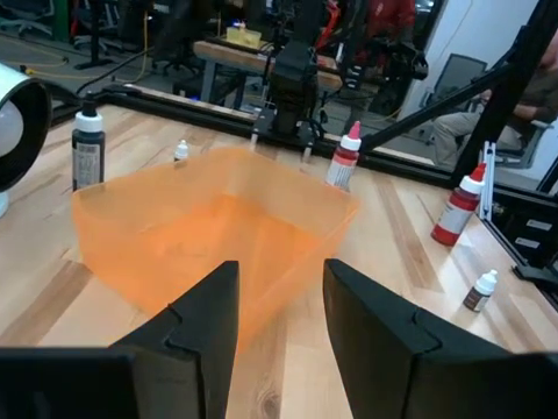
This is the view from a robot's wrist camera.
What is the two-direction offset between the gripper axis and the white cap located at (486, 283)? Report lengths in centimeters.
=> Right 24.1 centimeters, then down 15.1 centimeters.
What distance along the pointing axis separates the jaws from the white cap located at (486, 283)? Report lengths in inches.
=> 10.0 inches.
